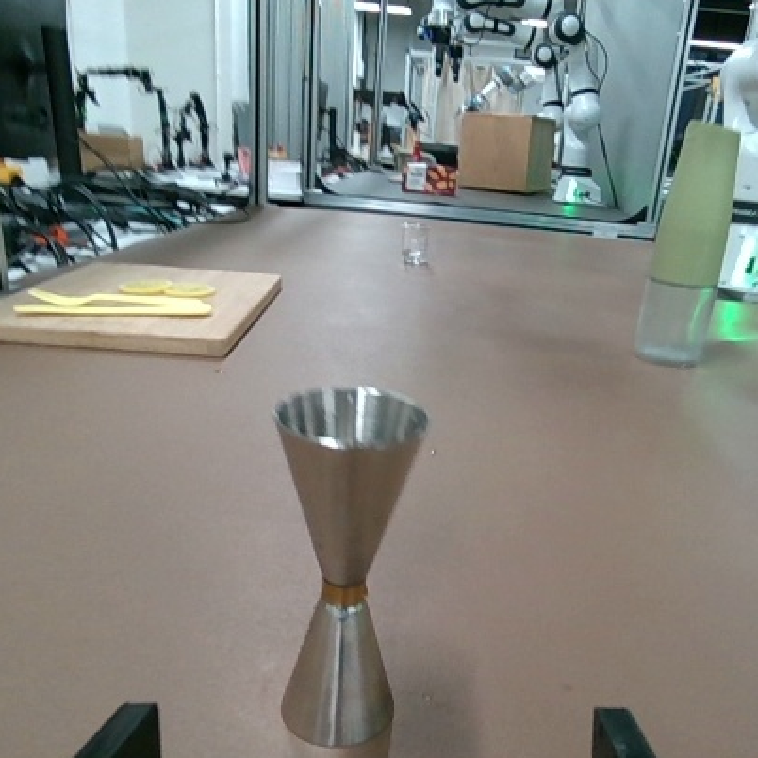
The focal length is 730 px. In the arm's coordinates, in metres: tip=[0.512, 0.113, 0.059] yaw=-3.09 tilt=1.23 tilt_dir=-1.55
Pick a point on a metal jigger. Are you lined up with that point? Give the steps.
Metal jigger: pixel (353, 698)
Spot straight below the gripper: below the picture
Gap right in the picture ≈ -0.010 m
Gap up in the picture ≈ 0.071 m
Picture right, in the arm's axes = (cos(yaw), sin(yaw)) = (cos(-3.09), sin(-3.09)) = (-0.999, -0.052)
Picture up, in the arm's axes = (-sin(yaw), cos(yaw)) = (0.052, -0.999)
Move = gap right × picture right + gap up × picture up = -0.010 × (-0.999, -0.052) + 0.071 × (0.052, -0.999) = (0.014, -0.070) m
Target = tip + move = (0.512, 0.113) + (0.014, -0.070) = (0.526, 0.043) m
Length of the move = √(0.014² + (-0.070)²) = 0.071 m
Lined up (within 0.02 m)? 0.071 ≥ 0.02, so no
